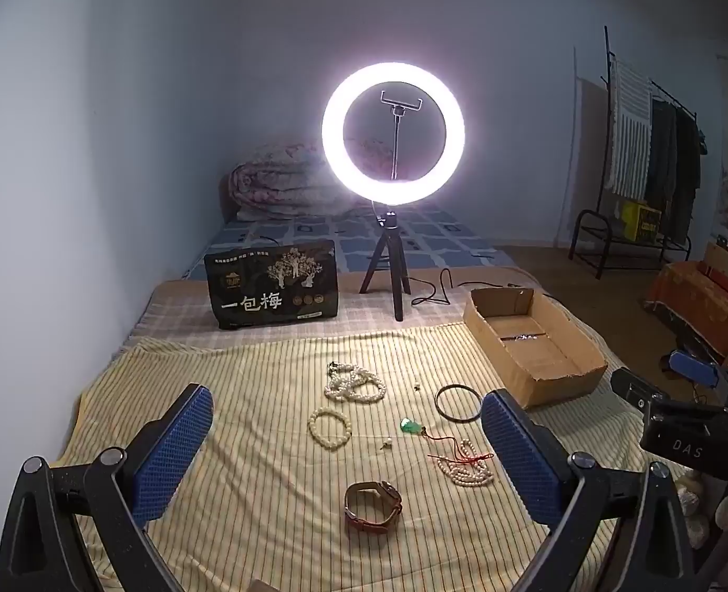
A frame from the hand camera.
(1) Checking: how far is the black bag at pixel (273, 286) from the point at (615, 308)?
(a) 24.7 inches (b) 41.1 inches (c) 68.6 inches
Solution: c
(2) How far back from the lens is the black bag at pixel (273, 286)?
(a) 22.4 inches (b) 13.2 inches
Solution: a
(3) Tell me the distance from the camera to the point at (615, 308).
(a) 32.8 inches (b) 54.2 inches
Solution: b
(4) Distance from camera to the point at (273, 422): does it exceed 10 inches?
(a) No (b) Yes
Solution: b
(5) How far do you reckon the point at (298, 188) is from the point at (184, 220)?
(a) 129.9 inches (b) 21.1 inches (c) 38.6 inches (d) 70.8 inches
Solution: b
(6) which is deeper the point at (298, 188) or the point at (184, 220)
(a) the point at (184, 220) (b) the point at (298, 188)
Solution: b
(7) Depth estimate for the point at (128, 232), please.
(a) 21.0 inches (b) 11.0 inches
Solution: a
(8) Quick one: depth of the point at (532, 373)?
(a) 18.5 inches (b) 11.6 inches
Solution: a
